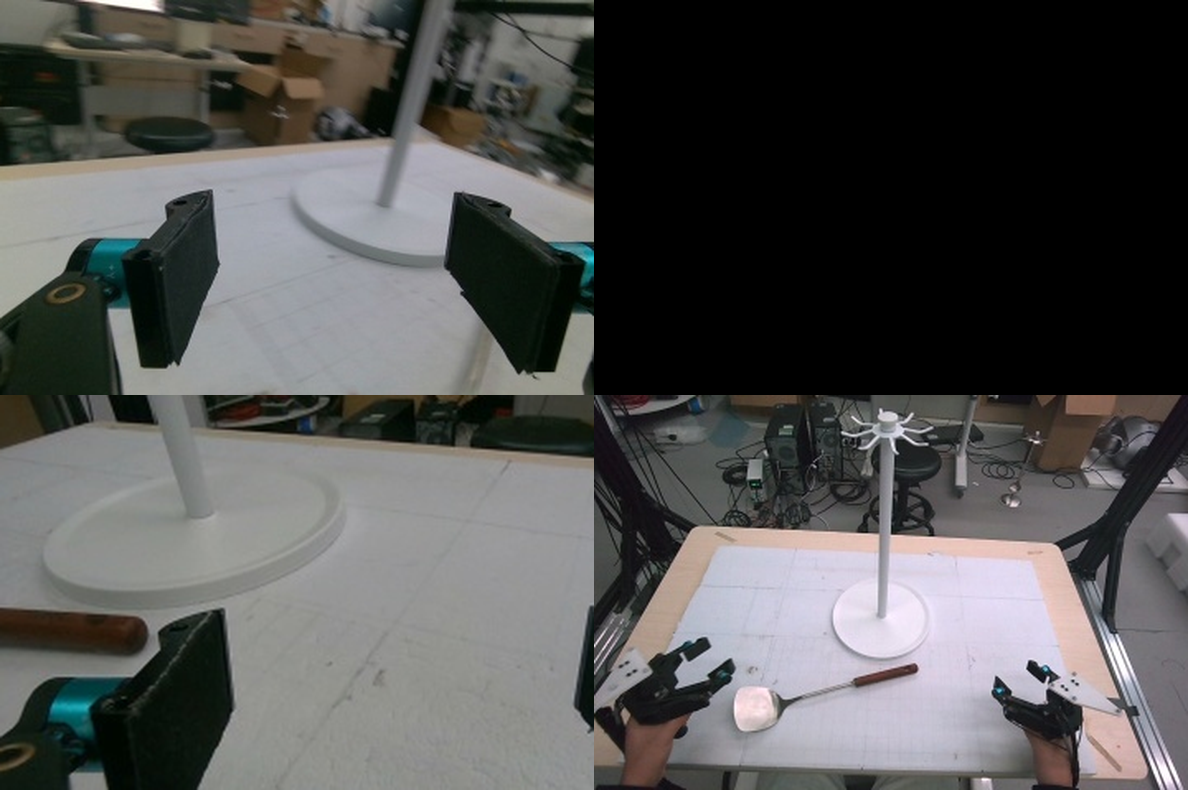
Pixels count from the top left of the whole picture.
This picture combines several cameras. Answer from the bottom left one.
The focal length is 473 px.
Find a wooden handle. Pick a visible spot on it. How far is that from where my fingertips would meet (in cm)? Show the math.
Where the fingertips would meet: pixel (392, 645), depth ≈ 11.2 cm
Wooden handle: pixel (31, 625), depth ≈ 23.2 cm
Forward = object depth - fingertip depth = 23.2 - 11.2 = 12.0 cm
Right of the fingertips ≈ -16.9 cm
Down from the fingertips ≈ -0.2 cm
Distance = √(forward² + right² + down²) = √(12.0² + (-16.9)² + (-0.2)²) = 20.7 cm
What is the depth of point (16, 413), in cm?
170.3
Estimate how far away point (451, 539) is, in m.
0.31
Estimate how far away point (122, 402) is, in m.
1.37
